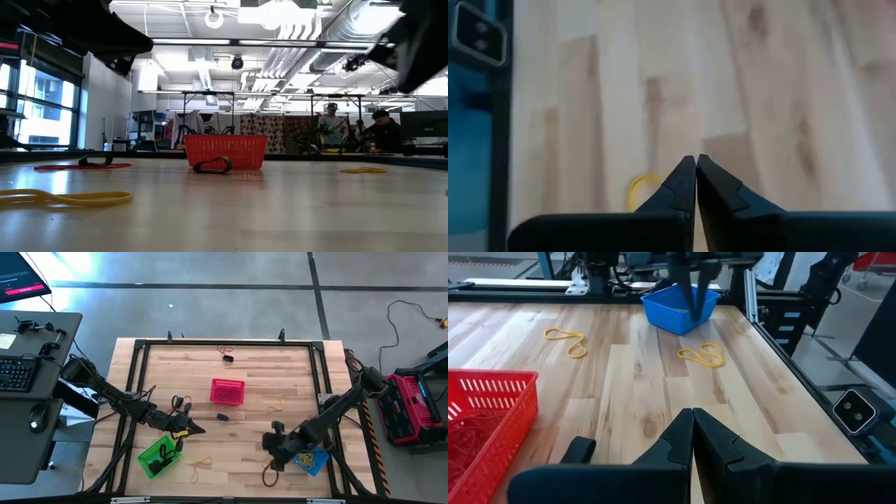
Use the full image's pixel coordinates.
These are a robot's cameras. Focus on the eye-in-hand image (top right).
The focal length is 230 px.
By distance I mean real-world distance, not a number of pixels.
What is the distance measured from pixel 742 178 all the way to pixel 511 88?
0.241 metres

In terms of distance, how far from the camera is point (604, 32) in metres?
0.227

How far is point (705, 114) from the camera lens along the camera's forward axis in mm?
199

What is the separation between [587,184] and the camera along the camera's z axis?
0.659 ft

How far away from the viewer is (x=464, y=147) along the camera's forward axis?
0.220m

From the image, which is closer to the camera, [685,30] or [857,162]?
[857,162]

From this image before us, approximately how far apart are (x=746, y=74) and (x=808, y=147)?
0.261 ft

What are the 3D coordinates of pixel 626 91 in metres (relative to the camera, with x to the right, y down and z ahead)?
(-0.047, -0.033, 0.212)

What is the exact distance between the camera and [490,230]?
0.202 m

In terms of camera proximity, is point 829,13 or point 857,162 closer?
point 857,162

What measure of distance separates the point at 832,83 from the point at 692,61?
121mm

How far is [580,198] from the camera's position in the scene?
199 mm

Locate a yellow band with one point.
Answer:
[638, 189]

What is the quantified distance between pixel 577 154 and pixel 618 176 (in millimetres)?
44

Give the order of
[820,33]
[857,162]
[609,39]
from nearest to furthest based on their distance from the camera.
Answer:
[857,162] → [820,33] → [609,39]

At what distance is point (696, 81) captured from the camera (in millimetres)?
205

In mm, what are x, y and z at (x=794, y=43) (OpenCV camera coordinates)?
(104, -73, 200)

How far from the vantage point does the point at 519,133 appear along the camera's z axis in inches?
8.61
